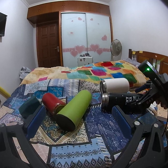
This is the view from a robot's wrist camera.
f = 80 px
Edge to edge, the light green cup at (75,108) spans 5.9 centimetres.
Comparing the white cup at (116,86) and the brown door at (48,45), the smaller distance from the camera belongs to the white cup.
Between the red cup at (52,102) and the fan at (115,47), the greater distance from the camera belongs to the fan.
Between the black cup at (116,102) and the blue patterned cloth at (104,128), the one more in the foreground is the blue patterned cloth.
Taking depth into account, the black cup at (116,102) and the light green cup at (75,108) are 14.2 centimetres apart.
